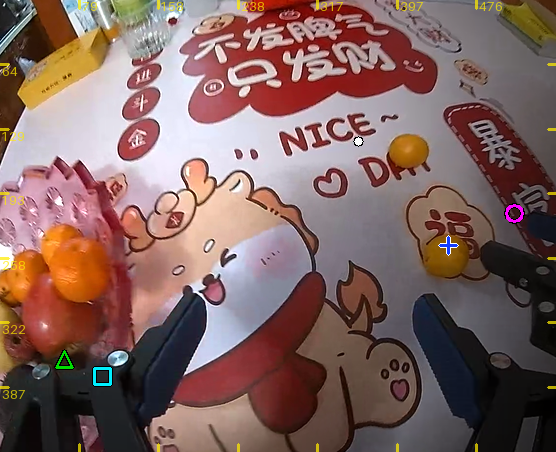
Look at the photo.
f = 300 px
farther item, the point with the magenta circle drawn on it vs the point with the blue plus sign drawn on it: point with the magenta circle drawn on it
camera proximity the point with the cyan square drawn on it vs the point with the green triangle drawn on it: point with the cyan square drawn on it
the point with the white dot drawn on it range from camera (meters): 0.269
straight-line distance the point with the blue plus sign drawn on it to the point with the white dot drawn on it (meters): 0.132
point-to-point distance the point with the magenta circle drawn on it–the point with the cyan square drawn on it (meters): 0.314
